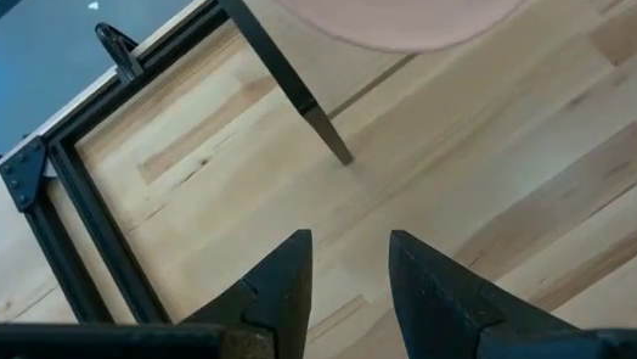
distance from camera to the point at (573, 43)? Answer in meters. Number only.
0.347
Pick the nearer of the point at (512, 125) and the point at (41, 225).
point at (512, 125)
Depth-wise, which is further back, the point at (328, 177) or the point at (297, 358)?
point at (328, 177)
